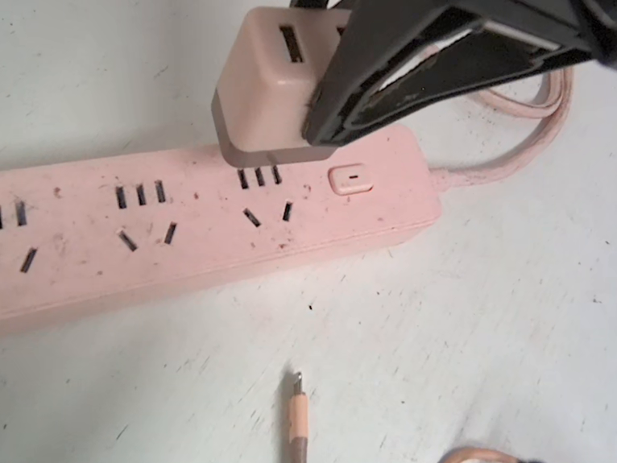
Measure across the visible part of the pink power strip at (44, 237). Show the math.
Actual span: about 4.6 cm
Opposite edges: (35, 167), (56, 321)
Apparent span = sqrt((56 - 35)^2 + (321 - 167)^2) = 155 px
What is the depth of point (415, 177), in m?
0.22
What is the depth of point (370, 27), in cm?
12.1
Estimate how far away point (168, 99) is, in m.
0.23
